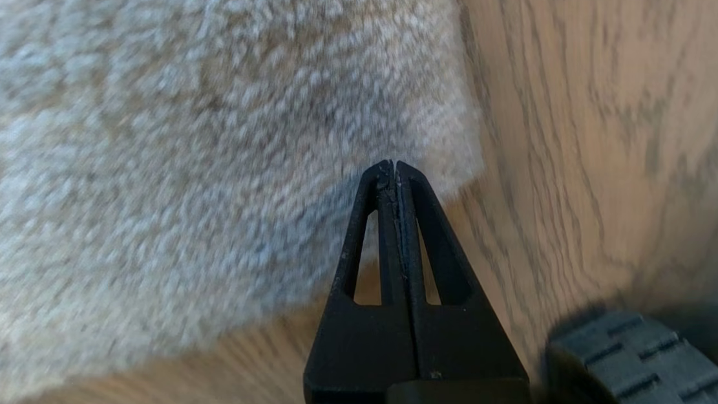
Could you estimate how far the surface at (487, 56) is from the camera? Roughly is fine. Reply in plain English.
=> The picture puts the surface at (487, 56) at a depth of 163 mm.
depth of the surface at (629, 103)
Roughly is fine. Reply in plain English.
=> Relative to the camera, the surface at (629, 103) sits at a depth of 199 mm.
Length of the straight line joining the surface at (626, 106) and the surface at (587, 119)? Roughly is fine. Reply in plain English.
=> A straight line from the surface at (626, 106) to the surface at (587, 119) would be 22 mm long.
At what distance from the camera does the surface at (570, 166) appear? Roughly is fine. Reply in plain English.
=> The picture puts the surface at (570, 166) at a depth of 199 mm.
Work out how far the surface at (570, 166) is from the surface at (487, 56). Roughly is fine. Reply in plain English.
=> As the crow flies, the surface at (570, 166) to the surface at (487, 56) is 74 mm.
